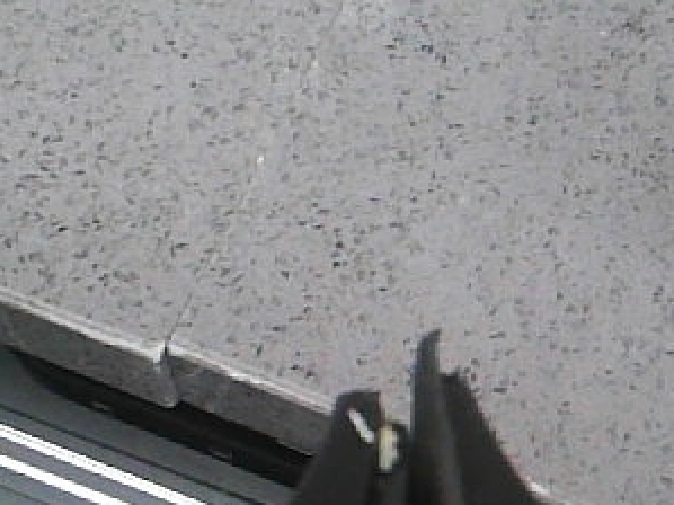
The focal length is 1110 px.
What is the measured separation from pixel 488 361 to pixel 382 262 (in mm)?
37

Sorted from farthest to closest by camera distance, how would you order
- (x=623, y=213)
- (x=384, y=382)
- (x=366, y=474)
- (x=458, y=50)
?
(x=458, y=50)
(x=623, y=213)
(x=384, y=382)
(x=366, y=474)

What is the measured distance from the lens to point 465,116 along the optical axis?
1.019 feet

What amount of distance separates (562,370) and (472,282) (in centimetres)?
3.2

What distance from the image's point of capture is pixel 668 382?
0.278 metres

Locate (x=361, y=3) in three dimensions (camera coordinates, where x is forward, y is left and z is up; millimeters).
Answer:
(327, -7, 74)

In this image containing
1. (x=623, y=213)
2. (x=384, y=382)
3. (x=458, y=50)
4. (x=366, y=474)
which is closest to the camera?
(x=366, y=474)

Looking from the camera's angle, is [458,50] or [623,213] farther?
[458,50]

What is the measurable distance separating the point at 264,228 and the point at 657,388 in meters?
0.108

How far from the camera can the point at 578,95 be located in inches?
12.40

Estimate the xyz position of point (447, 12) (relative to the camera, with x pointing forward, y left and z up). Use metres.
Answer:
(0.327, -0.033, 0.072)

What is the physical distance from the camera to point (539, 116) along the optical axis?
31.1cm

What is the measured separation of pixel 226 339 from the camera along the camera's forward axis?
0.280 meters

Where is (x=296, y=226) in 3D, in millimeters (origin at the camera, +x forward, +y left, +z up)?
(294, 11, 7)

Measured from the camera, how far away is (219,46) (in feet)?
1.045

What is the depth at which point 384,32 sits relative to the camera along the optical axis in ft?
1.058

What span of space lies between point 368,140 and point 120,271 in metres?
0.076

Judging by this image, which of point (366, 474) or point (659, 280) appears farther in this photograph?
point (659, 280)

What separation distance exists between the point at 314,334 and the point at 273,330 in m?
0.010

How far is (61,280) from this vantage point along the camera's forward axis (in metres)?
0.286

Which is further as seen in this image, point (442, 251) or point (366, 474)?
point (442, 251)

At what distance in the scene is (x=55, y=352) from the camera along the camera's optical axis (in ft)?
0.977

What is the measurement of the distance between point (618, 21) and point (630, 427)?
0.125 meters
